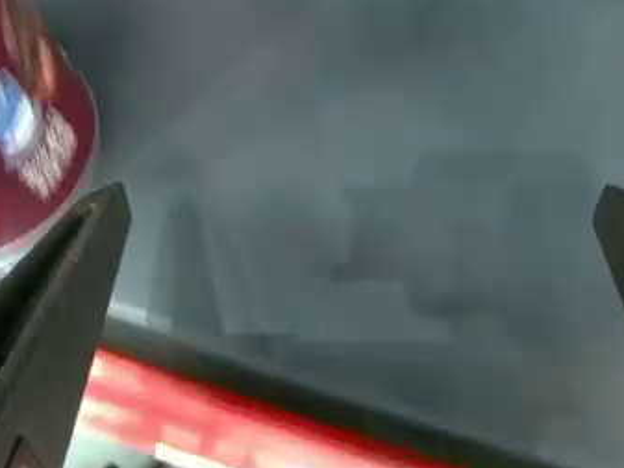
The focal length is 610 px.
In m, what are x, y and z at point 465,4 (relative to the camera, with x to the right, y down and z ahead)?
(0.046, -0.070, 0.183)

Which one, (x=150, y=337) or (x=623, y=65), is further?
(x=623, y=65)

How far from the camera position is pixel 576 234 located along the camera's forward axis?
16.1 cm

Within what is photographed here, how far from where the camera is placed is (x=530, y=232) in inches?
6.33

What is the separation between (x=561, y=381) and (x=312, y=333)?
0.209 ft

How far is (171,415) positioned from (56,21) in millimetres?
116

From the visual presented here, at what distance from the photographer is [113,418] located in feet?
0.47

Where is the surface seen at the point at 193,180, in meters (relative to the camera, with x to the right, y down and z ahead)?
(-0.032, -0.014, 0.162)

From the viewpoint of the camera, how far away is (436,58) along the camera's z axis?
176mm

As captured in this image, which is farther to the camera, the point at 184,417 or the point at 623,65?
the point at 623,65

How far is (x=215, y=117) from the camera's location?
167 mm

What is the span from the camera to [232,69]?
0.17 m

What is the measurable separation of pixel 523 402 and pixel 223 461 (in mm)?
74

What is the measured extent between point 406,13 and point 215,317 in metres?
0.10

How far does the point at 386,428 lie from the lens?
148mm

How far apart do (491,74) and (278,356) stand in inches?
3.96

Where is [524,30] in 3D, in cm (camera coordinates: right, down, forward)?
(6.4, -6.1, 18.2)

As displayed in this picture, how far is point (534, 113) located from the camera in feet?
0.56

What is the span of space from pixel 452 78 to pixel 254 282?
0.267 ft

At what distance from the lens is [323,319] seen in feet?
0.51
